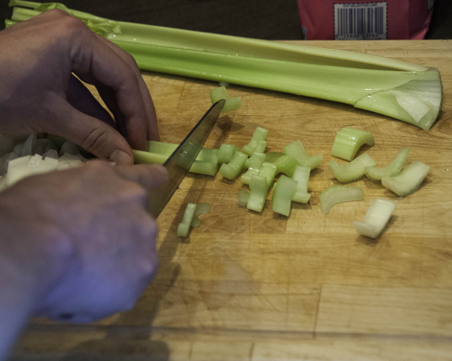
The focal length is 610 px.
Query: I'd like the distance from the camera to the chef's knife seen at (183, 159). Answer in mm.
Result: 506 mm
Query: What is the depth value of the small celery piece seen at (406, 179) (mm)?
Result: 491 mm
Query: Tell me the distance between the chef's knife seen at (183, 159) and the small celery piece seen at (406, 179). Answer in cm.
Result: 18.1 cm
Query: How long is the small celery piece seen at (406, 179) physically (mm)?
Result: 38 mm
